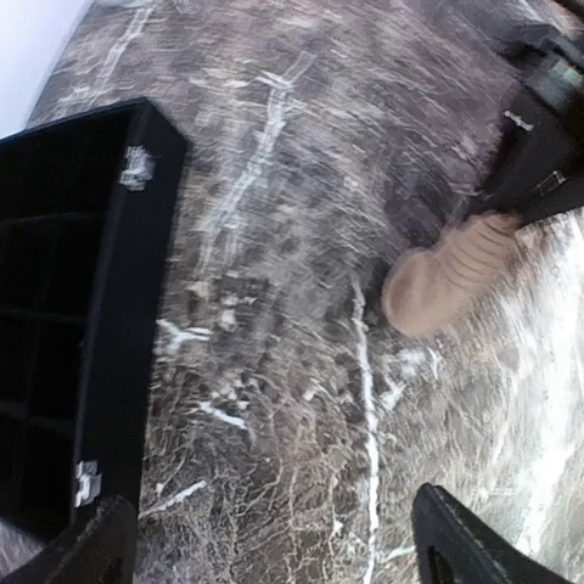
> Say someone nudges the tan ribbed sock at column 434, row 285 straight toward the middle of the picture. Would it slide left or right?
A) left
B) right
A)
> As seen from the camera, a string stretched from the gripper to the tan ribbed sock at column 434, row 285 would run in which direction, right or left?
A) right
B) left
A)
